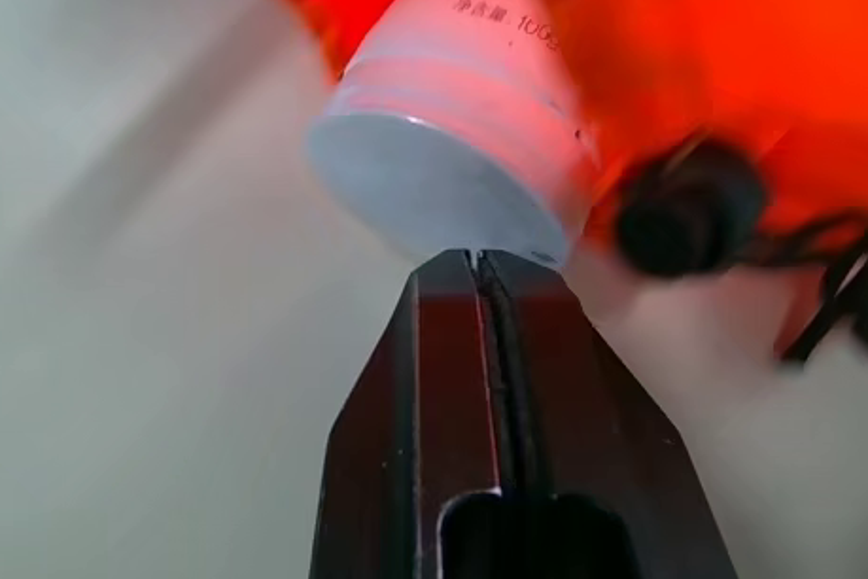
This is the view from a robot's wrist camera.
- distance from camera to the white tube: 10 cm
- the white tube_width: 4 cm
